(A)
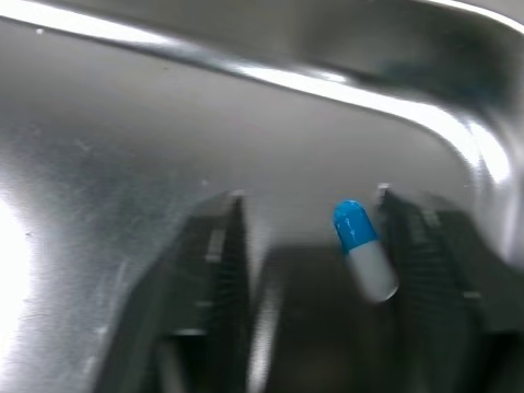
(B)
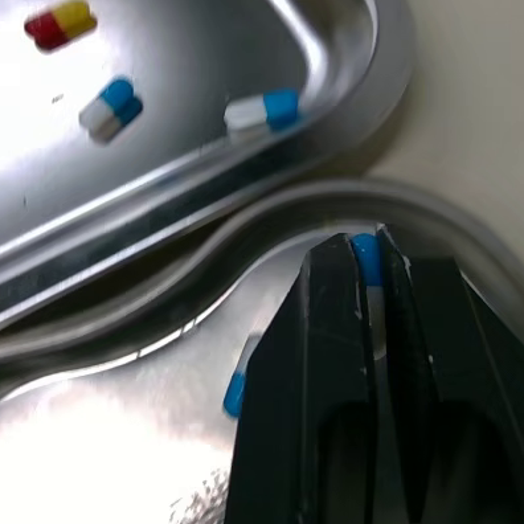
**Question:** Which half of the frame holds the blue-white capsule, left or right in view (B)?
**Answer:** left

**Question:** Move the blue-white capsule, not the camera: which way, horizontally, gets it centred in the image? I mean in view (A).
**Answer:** left

